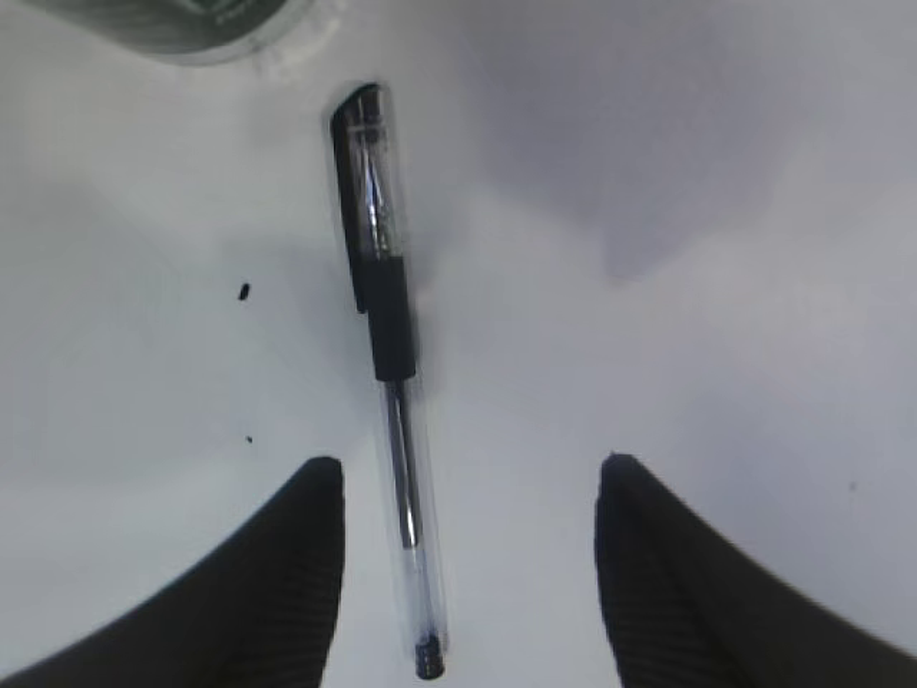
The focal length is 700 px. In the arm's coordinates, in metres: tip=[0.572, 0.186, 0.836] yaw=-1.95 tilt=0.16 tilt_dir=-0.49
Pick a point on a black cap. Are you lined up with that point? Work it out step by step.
Black cap: pixel (383, 359)
Where the gripper would land: (465, 399)
Gap right in the picture ≈ -0.020 m
Gap up in the picture ≈ 0.012 m
Picture right, in the arm's axes = (cos(yaw), sin(yaw)) = (cos(-1.95), sin(-1.95)) = (-0.370, -0.929)
Picture up, in the arm's axes = (-sin(yaw), cos(yaw)) = (0.929, -0.370)
Move = gap right * picture right + gap up * picture up = -0.020 * (-0.370, -0.929) + 0.012 * (0.929, -0.370) = (0.019, 0.014) m
Target = tip + move = (0.572, 0.186) + (0.019, 0.014) = (0.591, 0.200) m
Distance to move = sqrt(0.019^2 + 0.014^2) = 0.024 m
Lined up (within 0.02 m)? 0.024 >= 0.02, so no
